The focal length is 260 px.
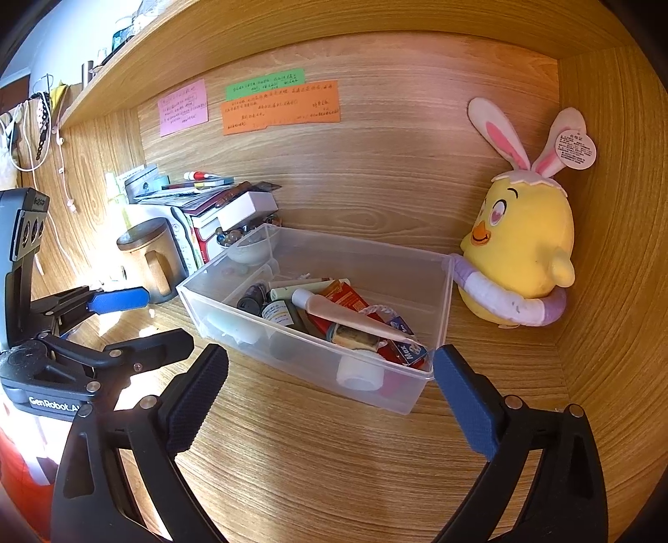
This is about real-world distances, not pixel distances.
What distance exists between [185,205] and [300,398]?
12.60 inches

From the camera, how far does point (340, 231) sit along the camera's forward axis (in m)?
0.416

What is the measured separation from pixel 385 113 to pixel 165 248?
0.363 metres

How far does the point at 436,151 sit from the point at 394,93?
9.8 centimetres

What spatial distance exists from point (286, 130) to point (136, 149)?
38.6cm

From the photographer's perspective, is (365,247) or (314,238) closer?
(365,247)

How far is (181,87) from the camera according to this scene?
0.328 metres

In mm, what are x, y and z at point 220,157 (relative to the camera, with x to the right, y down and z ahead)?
(-199, -218, 403)

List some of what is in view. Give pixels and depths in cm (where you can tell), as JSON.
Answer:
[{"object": "long beige tube", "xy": [351, 319], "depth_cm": 22.0}, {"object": "clear plastic bin", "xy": [196, 300]}, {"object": "lidded brown mug", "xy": [153, 255], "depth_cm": 29.0}]

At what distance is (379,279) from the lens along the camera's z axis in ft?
1.055

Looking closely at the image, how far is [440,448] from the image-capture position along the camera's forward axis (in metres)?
0.164

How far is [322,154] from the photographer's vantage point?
354 mm

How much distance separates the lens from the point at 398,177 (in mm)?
339

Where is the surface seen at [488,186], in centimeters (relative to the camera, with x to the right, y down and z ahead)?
(22.4, -12.8, 29.6)

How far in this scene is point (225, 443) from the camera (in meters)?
0.179

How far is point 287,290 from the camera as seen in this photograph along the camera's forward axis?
280mm

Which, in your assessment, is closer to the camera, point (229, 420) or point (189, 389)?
point (189, 389)
